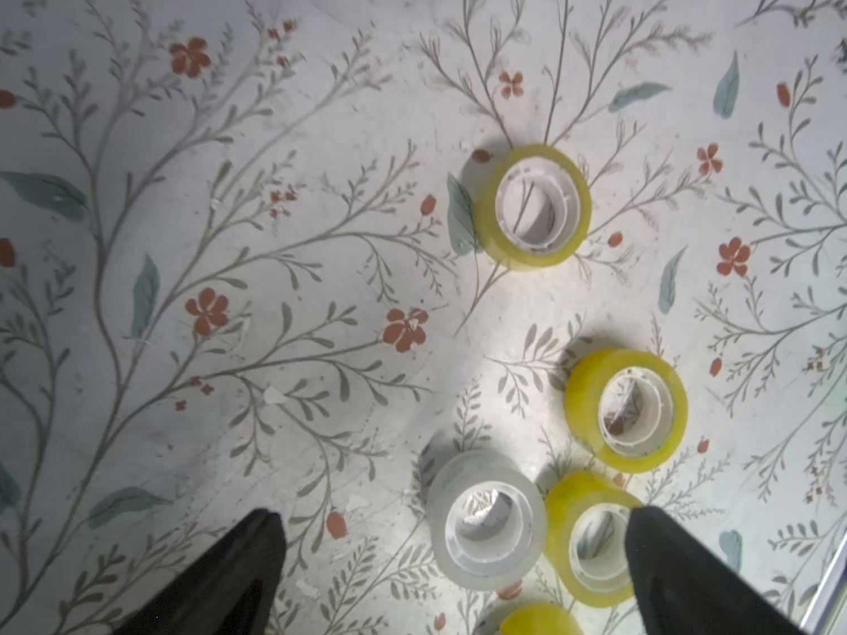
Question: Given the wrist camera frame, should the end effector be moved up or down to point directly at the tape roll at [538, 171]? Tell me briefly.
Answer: Up, in the camera frame.

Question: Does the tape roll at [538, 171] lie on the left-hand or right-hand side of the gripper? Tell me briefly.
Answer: Right, I think.

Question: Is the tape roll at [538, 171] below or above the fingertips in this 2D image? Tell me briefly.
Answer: The tape roll at [538, 171] appears above the fingertips in the 2D image.

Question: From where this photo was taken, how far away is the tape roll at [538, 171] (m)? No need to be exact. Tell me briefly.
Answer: About 0.16 m from the camera.

